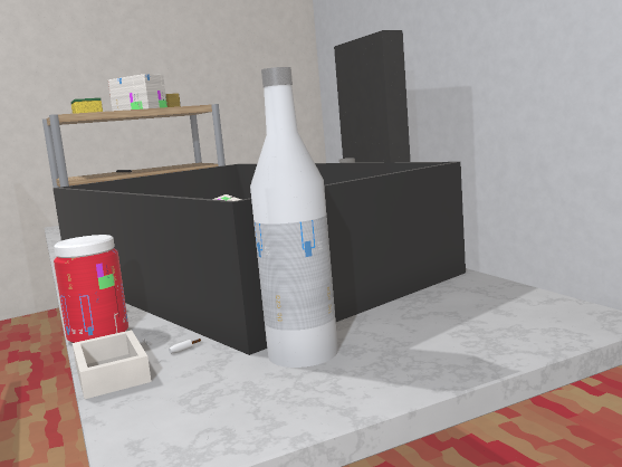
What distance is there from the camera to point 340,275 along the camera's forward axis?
73.3 cm

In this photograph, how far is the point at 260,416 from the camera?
51.4 centimetres

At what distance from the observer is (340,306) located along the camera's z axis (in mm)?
737

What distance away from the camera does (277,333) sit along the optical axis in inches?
24.04

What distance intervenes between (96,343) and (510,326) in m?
0.465

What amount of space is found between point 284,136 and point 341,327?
25.3cm

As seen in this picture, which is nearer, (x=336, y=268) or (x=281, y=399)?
(x=281, y=399)

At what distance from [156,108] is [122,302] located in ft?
2.507

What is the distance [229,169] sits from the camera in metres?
1.308

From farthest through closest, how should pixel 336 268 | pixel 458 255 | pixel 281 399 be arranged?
pixel 458 255, pixel 336 268, pixel 281 399

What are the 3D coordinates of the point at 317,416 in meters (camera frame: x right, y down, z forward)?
(0.006, 0.155, 0.505)

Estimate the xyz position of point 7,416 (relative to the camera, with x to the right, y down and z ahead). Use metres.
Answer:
(-1.198, 0.720, 2.360)

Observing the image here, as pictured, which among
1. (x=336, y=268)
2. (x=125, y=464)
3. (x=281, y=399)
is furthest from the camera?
(x=336, y=268)

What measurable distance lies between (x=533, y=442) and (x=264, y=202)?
160.1 cm

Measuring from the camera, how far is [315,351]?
609mm

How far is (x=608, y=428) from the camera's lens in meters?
1.879

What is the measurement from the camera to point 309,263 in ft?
1.946

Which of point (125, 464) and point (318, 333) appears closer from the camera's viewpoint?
point (125, 464)

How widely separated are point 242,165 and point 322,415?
865 mm

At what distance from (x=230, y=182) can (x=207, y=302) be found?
2.097ft

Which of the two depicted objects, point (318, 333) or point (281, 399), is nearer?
point (281, 399)

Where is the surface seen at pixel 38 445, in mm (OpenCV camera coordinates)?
(-959, 745, 2108)

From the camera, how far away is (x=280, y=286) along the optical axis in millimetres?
596
